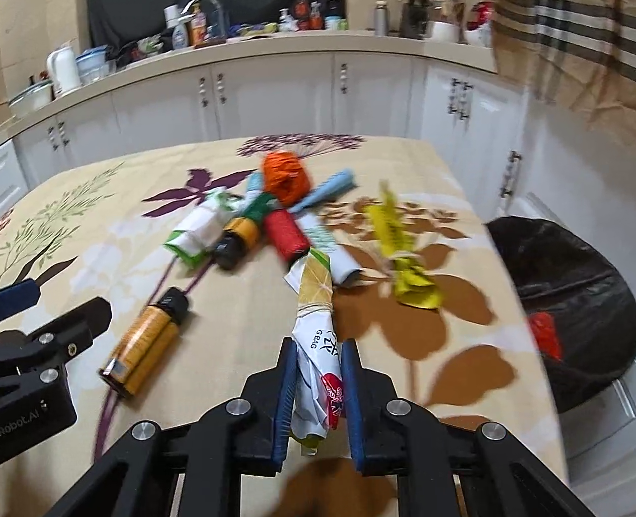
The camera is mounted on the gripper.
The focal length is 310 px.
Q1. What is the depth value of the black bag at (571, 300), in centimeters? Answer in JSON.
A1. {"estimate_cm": 33.5}

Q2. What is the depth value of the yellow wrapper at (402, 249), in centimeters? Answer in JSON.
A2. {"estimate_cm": 19.6}

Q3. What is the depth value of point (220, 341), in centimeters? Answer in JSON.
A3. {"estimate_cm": 16.5}

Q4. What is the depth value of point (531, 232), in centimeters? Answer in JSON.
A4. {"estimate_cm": 38.4}

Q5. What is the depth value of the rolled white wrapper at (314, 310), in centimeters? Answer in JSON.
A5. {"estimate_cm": 13.2}

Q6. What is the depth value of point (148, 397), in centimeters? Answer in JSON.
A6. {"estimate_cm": 13.5}

